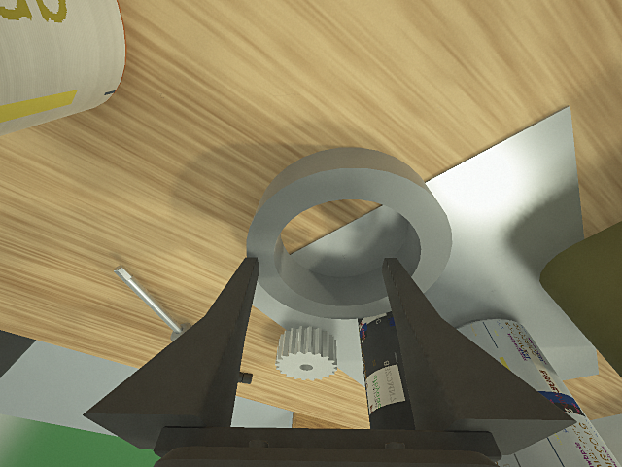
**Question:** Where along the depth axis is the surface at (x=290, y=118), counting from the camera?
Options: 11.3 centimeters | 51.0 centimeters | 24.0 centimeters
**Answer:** 11.3 centimeters

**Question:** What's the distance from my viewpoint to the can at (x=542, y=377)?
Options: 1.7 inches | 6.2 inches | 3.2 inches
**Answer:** 6.2 inches

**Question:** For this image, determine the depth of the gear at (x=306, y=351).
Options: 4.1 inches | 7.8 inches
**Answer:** 7.8 inches

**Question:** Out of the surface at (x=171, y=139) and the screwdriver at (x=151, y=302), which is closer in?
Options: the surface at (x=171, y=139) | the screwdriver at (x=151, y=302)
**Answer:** the surface at (x=171, y=139)

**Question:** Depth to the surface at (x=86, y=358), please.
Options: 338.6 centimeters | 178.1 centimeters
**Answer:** 178.1 centimeters

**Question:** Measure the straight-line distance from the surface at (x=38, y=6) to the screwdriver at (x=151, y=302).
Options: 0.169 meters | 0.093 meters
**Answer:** 0.169 meters

